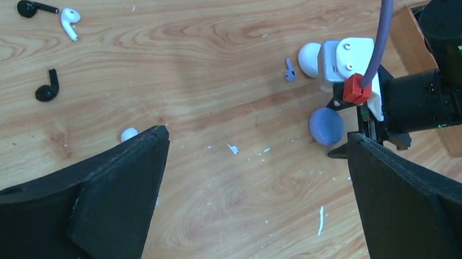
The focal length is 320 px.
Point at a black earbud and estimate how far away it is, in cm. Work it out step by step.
Location: (45, 92)
Endpoints: (41, 101), (56, 76)
Size in the image = sqrt((56 - 41)^2 + (101 - 76)^2) = 29 px
True size: about 2.6 cm
Distance = focal length * true size / size in the image = 320 * 2.6 / 29 = 28.7 cm
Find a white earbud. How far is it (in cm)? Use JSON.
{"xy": [69, 17], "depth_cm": 31.0}
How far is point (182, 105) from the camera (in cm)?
34.4
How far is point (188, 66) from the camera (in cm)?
36.1
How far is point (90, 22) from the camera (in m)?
0.326
